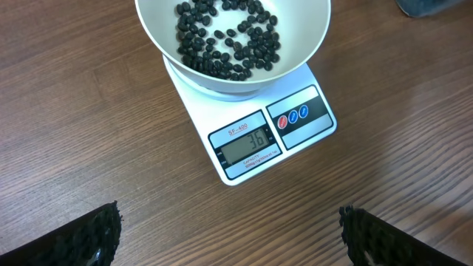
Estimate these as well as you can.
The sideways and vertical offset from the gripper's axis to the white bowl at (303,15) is 68 mm right and 74 mm up.
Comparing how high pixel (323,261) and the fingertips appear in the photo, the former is lower.
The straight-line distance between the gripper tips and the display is 171 mm.
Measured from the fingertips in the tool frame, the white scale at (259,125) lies 25 mm right, 37 mm down and 172 mm forward.
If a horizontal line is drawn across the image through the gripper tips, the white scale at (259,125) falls above it.
